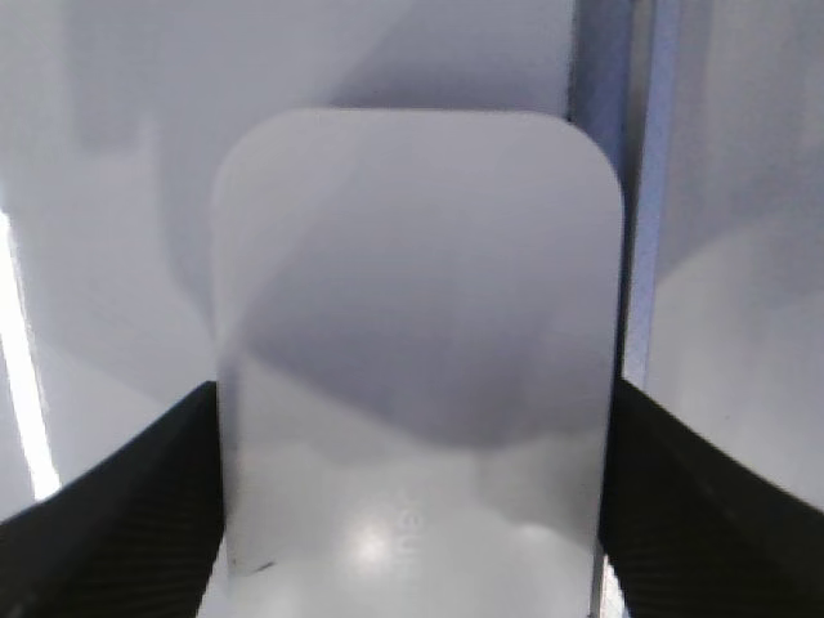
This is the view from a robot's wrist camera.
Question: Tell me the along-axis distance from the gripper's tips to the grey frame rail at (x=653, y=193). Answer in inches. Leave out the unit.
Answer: 0.9

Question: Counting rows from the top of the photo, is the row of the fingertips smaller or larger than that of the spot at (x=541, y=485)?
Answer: smaller

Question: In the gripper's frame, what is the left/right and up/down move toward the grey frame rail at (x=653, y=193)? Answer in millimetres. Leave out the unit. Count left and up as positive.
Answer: [-49, 37]

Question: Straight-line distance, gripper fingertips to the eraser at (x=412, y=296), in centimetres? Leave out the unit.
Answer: 3.3

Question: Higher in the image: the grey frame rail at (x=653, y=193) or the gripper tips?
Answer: the grey frame rail at (x=653, y=193)

